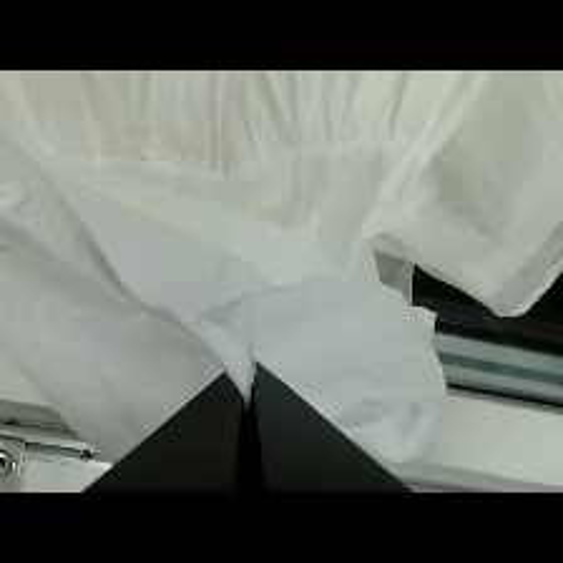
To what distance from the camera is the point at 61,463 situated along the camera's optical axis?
0.42 metres

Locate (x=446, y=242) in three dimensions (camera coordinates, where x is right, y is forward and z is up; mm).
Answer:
(115, 329, 40)

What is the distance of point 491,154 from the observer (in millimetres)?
313

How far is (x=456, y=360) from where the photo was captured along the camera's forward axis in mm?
442

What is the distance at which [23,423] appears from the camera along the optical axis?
41.6 centimetres

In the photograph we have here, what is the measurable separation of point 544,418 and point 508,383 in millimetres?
43

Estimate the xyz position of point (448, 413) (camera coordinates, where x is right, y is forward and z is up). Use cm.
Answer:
(15.8, 44.8, -7.9)

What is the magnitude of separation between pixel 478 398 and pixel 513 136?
218 mm

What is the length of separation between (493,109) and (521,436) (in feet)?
0.88

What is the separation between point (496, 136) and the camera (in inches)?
12.25

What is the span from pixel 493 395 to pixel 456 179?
20.1 cm

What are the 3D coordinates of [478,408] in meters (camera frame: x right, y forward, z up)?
(0.183, 0.450, -0.075)

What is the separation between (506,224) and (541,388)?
0.649 feet

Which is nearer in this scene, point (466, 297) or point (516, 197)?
point (516, 197)

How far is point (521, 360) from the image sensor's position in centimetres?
44.6

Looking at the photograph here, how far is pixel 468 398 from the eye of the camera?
1.471 feet

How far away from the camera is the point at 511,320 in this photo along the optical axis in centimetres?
43.8

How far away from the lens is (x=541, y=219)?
0.31m

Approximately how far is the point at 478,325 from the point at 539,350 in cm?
5.4
